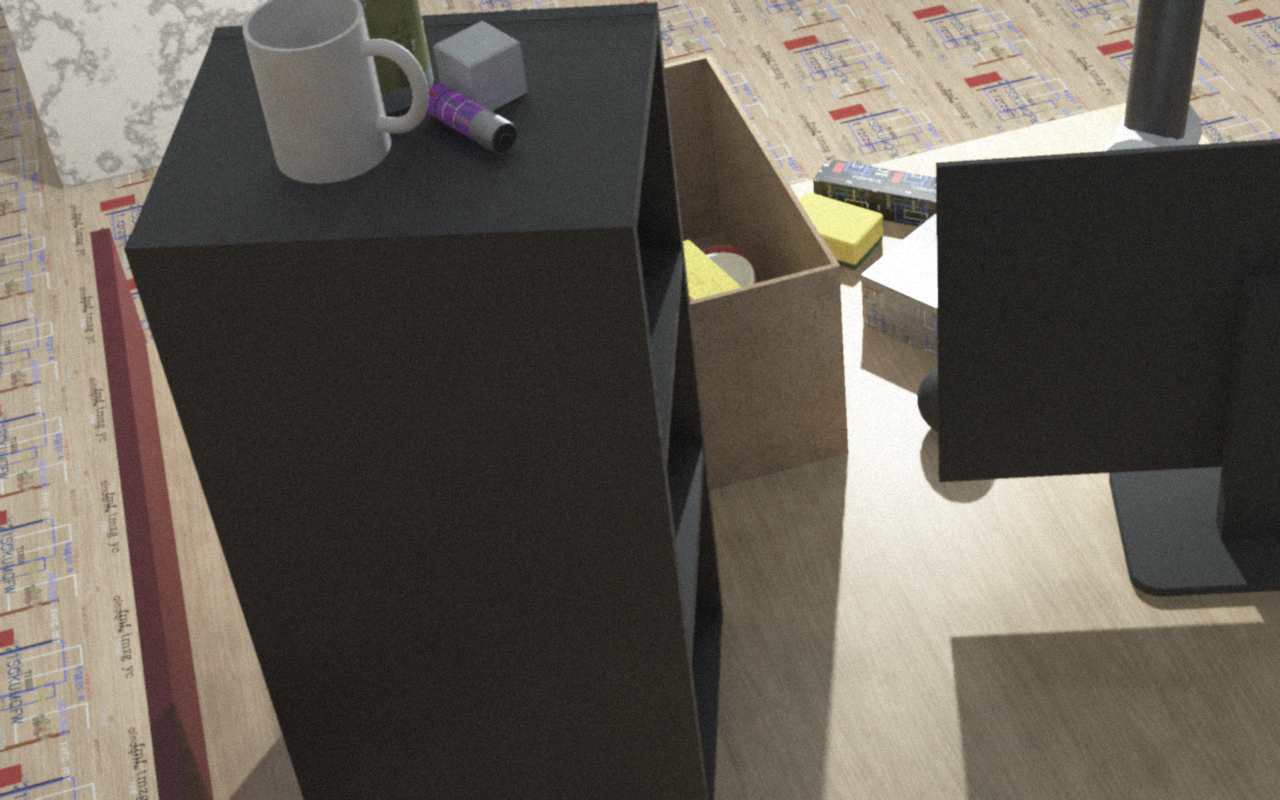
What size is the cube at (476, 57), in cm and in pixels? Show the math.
True size ≈ 5.4 cm
Edges: (463, 30), (501, 105)
Size in the image = sqrt((501 - 463)^2 + (105 - 30)^2) = 84 px
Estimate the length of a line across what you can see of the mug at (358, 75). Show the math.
True size ≈ 9.9 cm
Edges: (261, 101), (416, 61)
Size in the image = sqrt((416 - 261)^2 + (101 - 61)^2) = 160 px
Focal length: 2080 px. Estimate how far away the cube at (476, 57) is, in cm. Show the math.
Depth = focal length * true size / size in the image = 2080 * 5.4 / 84 = 133.7 cm
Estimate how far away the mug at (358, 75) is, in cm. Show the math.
Depth = focal length * true size / size in the image = 2080 * 9.9 / 160 = 128.7 cm
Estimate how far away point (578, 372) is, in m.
1.30
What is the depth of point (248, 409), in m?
1.34
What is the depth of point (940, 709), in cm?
170.4
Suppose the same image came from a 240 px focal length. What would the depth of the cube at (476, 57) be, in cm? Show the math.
Depth = focal length * true size / size in the image = 240 * 5.4 / 84 = 15.4 cm
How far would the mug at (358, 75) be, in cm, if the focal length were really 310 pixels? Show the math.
Depth = focal length * true size / size in the image = 310 * 9.9 / 160 = 19.2 cm
